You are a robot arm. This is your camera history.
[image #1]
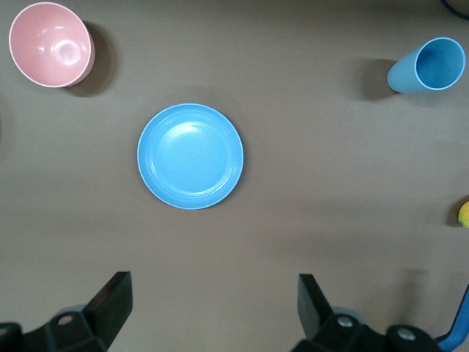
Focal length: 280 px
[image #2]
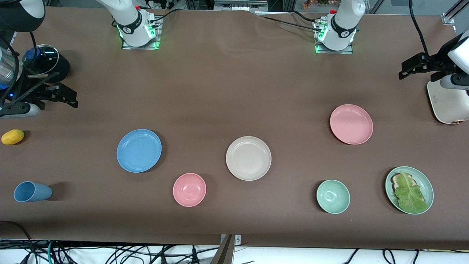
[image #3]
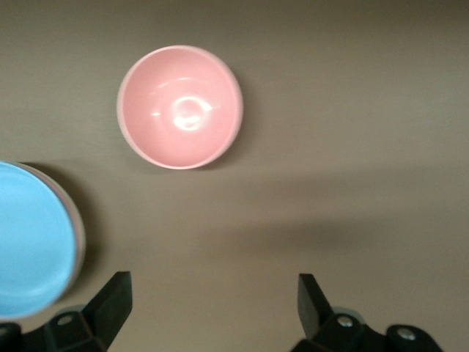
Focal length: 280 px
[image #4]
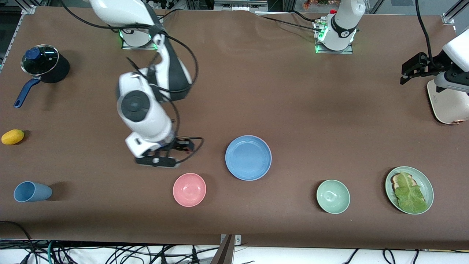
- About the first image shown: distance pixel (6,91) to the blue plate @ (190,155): 36.7 centimeters
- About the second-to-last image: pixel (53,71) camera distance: 36.4 centimeters
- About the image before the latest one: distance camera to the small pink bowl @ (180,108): 35.6 centimeters
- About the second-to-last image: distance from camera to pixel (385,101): 36.4 centimeters
